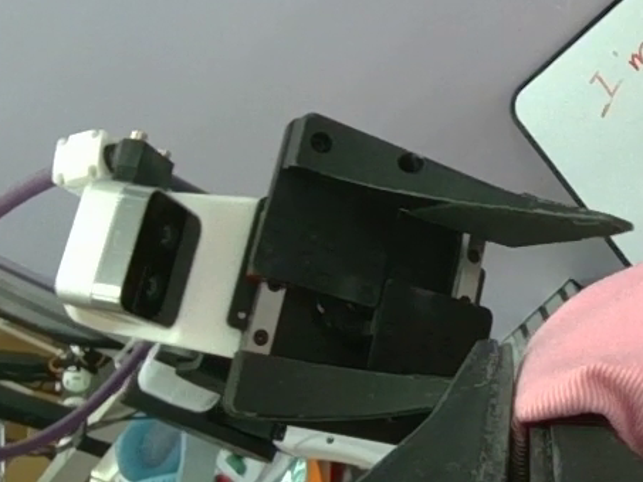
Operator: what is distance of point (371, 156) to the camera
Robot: approx. 33.5cm
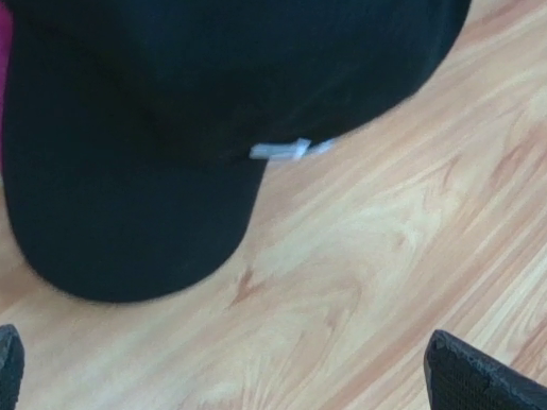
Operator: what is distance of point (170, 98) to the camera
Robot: approx. 18.2cm
